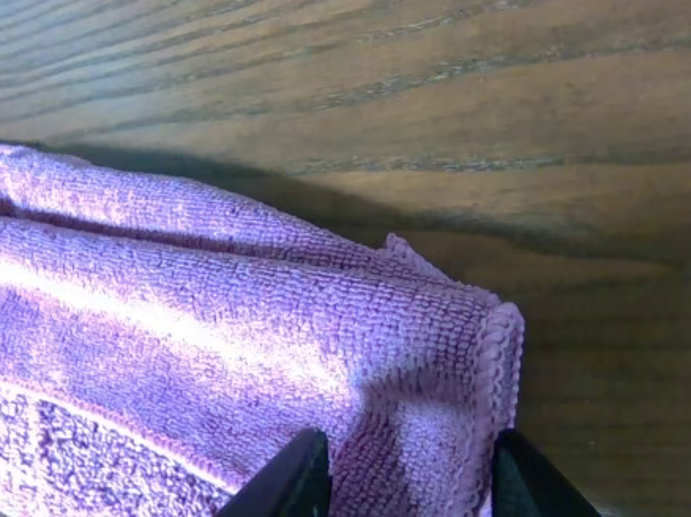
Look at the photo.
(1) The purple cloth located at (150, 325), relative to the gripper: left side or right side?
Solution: For the purple cloth located at (150, 325), it's left.
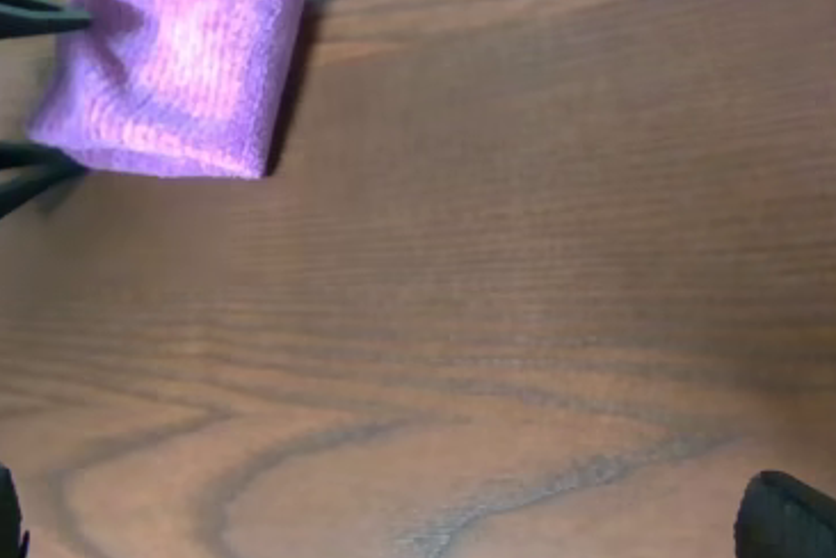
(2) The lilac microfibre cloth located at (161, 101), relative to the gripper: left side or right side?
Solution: For the lilac microfibre cloth located at (161, 101), it's left.
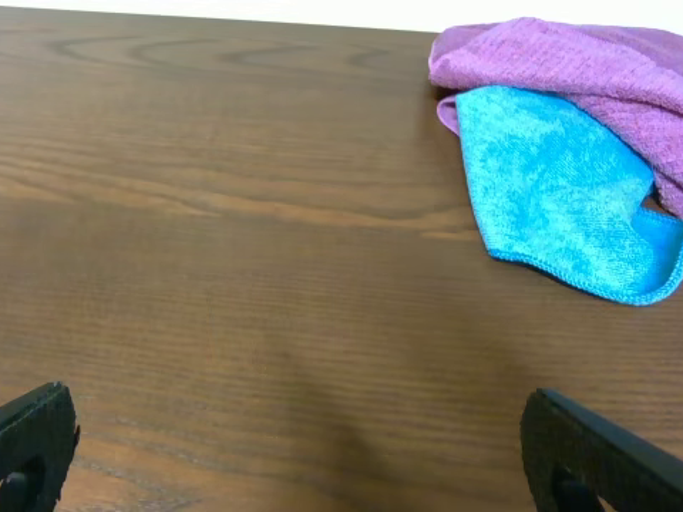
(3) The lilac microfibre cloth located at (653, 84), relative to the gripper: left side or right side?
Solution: For the lilac microfibre cloth located at (653, 84), it's right.
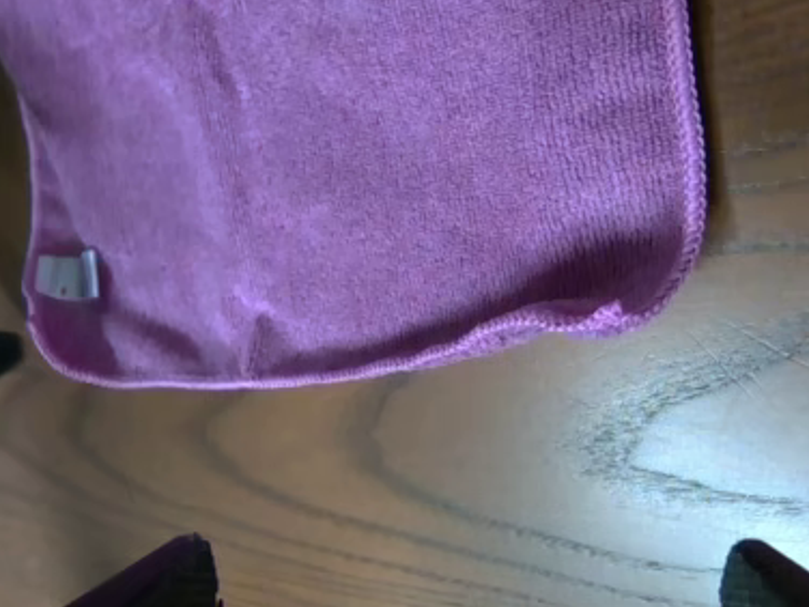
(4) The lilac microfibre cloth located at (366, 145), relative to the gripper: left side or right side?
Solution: For the lilac microfibre cloth located at (366, 145), it's left.
